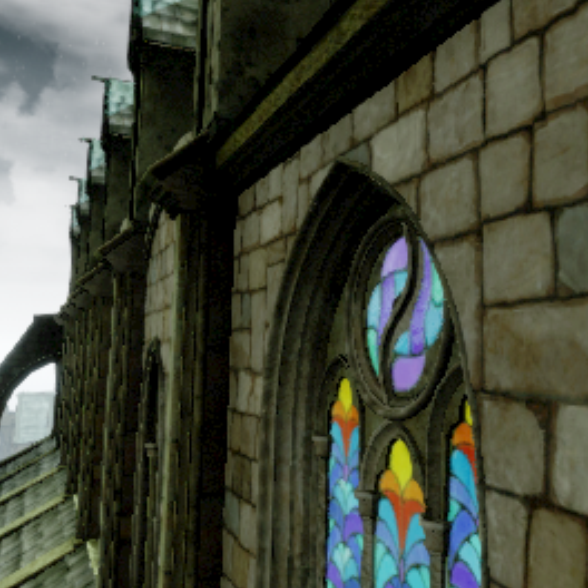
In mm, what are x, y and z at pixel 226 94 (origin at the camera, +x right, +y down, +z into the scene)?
(-602, -1887, 6761)

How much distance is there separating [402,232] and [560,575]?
102 inches

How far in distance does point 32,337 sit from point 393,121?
3912 cm

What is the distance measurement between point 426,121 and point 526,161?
917mm

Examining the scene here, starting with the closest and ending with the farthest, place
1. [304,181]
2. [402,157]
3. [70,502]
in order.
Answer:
1. [402,157]
2. [304,181]
3. [70,502]

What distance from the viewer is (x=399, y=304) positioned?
4.50 metres

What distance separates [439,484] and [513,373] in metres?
1.49

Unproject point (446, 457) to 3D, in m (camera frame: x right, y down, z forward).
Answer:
(0.87, 0.91, 3.95)

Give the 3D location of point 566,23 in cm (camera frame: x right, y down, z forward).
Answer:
(101, -100, 246)

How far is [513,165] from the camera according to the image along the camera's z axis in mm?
2739

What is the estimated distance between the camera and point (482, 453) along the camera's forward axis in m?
2.89

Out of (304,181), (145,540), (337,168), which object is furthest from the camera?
(145,540)

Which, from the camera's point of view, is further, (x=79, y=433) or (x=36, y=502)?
(x=36, y=502)

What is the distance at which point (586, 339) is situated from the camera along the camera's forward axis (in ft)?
7.58

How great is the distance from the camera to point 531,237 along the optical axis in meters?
2.63

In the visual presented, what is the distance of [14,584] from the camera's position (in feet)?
56.3

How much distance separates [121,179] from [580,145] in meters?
16.9

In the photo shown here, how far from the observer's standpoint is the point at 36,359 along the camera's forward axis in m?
40.2

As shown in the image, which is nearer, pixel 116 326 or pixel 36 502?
pixel 116 326

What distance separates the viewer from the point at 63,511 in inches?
870

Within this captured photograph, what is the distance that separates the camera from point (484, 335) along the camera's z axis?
2.90m

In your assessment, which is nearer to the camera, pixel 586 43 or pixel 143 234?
pixel 586 43

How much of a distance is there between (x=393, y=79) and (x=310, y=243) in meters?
1.68
